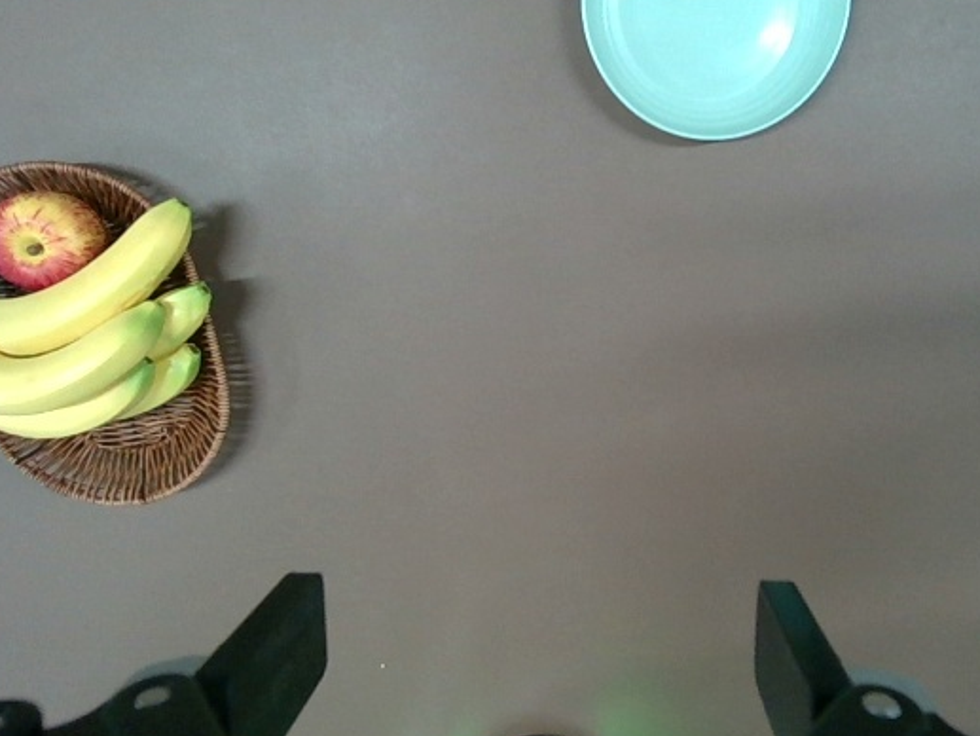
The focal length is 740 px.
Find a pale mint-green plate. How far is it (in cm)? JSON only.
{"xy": [715, 4], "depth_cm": 55.4}
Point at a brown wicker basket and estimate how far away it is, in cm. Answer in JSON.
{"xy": [137, 460], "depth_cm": 61.7}
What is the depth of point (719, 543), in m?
0.670
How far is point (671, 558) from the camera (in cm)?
67.2
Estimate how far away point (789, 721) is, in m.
0.125
